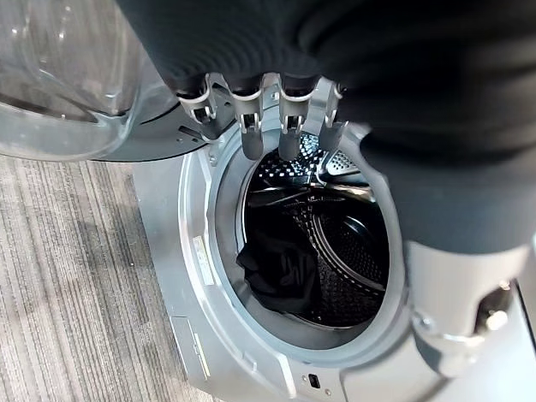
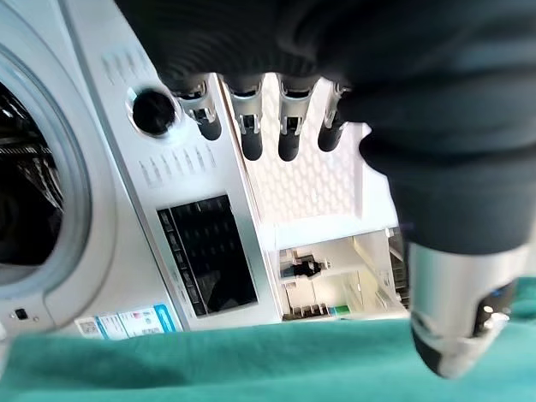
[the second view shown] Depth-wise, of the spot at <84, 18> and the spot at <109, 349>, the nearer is the spot at <109, 349>.
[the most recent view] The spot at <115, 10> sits 259 millimetres from the camera.
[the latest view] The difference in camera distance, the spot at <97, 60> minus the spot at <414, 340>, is 187 millimetres.
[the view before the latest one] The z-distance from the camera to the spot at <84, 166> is 555 millimetres.
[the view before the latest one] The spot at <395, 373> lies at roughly 244 millimetres from the camera.
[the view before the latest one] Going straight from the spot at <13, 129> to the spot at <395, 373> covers 443 millimetres.
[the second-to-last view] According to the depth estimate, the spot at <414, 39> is 45 millimetres from the camera.
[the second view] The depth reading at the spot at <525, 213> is 51 millimetres.
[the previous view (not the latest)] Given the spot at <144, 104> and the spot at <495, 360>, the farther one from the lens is the spot at <144, 104>.
